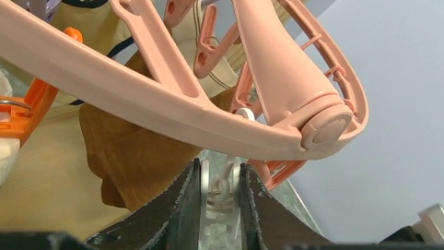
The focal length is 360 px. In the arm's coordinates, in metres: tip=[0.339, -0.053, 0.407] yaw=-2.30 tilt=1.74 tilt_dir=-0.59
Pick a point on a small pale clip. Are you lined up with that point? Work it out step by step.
Small pale clip: at (219, 186)
Spot straight below the gripper: (221, 171)
Gap right in the picture ≈ 0.002 m
Gap up in the picture ≈ -0.006 m
Picture right, in the arm's axes = (cos(yaw), sin(yaw)) = (cos(-2.30), sin(-2.30)) = (-0.666, -0.746)
Picture up, in the arm's axes = (-sin(yaw), cos(yaw)) = (0.746, -0.666)
Move = gap right * picture right + gap up * picture up = 0.002 * (-0.666, -0.746) + (-0.006) * (0.746, -0.666) = (-0.006, 0.003) m
Goal = tip + move = (0.339, -0.053) + (-0.006, 0.003) = (0.333, -0.050) m
Distance to move = sqrt((-0.006)^2 + 0.003^2) = 0.007 m
Lined up (within 0.02 m)? 0.007 < 0.02, so yes
